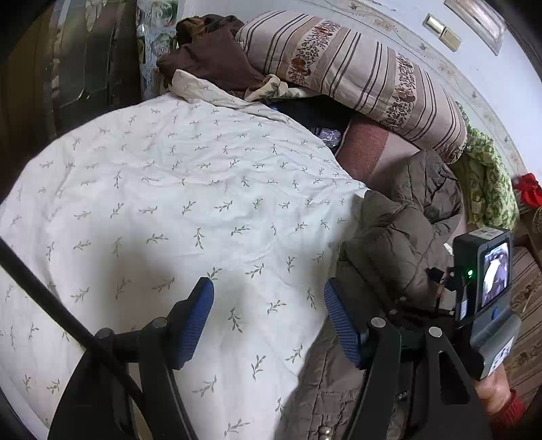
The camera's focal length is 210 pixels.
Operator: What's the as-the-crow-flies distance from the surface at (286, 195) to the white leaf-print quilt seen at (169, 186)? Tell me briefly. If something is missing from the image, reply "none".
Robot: About 19.5 centimeters apart.
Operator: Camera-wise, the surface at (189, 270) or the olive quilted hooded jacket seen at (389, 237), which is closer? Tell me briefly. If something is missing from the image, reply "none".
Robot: The surface at (189, 270), it seems.
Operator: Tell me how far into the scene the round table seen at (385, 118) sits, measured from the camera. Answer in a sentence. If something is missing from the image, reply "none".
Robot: none
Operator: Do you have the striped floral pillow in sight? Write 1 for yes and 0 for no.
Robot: 1
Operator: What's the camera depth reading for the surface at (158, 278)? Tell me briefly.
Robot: Approximately 18.8 centimeters.
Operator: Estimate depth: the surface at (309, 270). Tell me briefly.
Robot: 27.4 centimeters from the camera.
